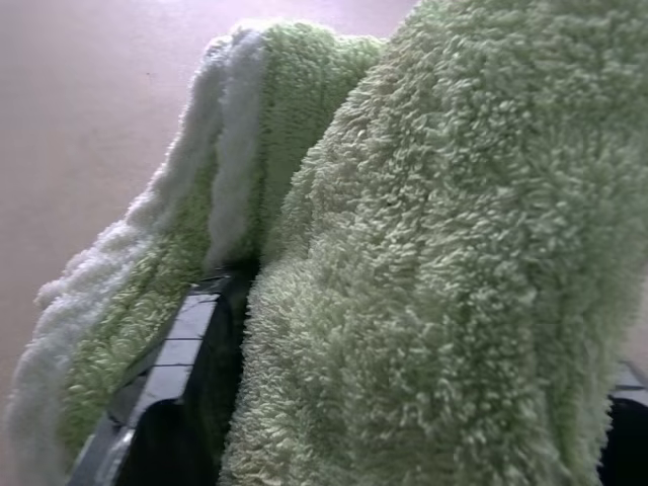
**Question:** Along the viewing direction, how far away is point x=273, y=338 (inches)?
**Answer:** 2.7 in

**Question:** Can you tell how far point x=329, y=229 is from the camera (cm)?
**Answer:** 6.6 cm

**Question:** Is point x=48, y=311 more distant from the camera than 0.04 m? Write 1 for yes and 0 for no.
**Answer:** 1

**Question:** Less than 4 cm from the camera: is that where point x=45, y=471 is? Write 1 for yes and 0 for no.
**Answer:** 0

